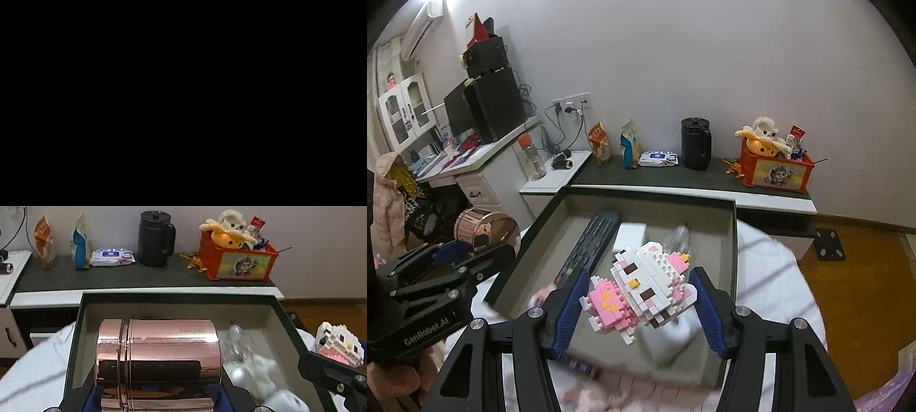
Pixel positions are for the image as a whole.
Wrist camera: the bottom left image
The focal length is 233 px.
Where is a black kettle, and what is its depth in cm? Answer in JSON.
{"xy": [155, 243], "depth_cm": 95.2}
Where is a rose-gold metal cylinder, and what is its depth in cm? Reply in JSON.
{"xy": [157, 362], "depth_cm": 9.5}
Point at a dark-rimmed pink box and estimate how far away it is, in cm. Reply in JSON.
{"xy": [78, 347], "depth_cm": 24.6}
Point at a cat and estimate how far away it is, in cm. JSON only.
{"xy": [340, 347], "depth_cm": 12.2}
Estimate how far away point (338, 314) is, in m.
1.567
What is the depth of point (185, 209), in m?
1.007
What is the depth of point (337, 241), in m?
1.212
